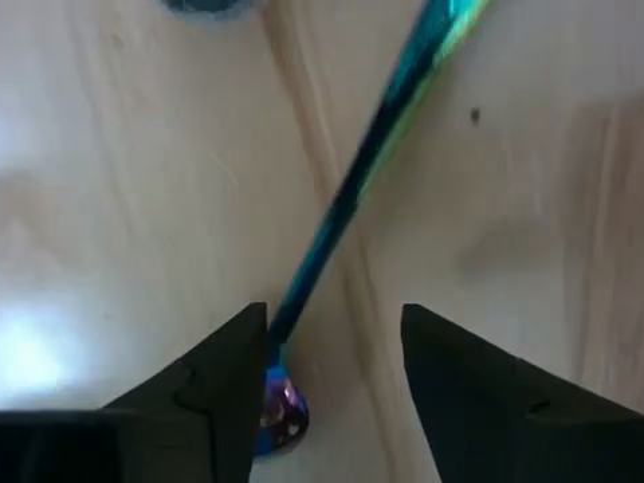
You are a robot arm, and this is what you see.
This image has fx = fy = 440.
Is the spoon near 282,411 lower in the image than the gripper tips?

Yes.

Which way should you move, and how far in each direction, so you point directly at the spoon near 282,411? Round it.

Jog 1 centimeter left and 4 centimeters down.

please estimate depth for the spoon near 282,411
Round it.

Its depth is about 13 centimeters.

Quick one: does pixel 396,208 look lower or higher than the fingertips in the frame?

Pixel 396,208 is higher in the frame.

